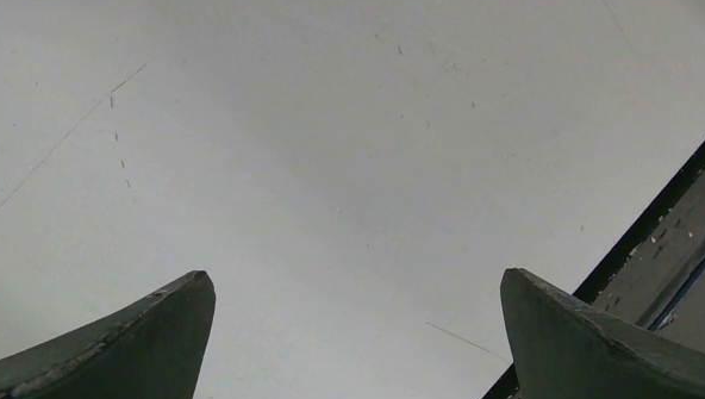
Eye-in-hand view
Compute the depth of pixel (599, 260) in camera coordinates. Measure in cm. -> 38.6 centimeters
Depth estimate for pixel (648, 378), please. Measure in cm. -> 7.2 centimeters
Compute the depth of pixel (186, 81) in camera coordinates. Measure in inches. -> 11.8 inches
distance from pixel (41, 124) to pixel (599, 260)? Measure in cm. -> 38.3 centimeters
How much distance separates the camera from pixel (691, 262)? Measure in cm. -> 40.8 centimeters
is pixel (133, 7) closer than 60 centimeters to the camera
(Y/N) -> Y
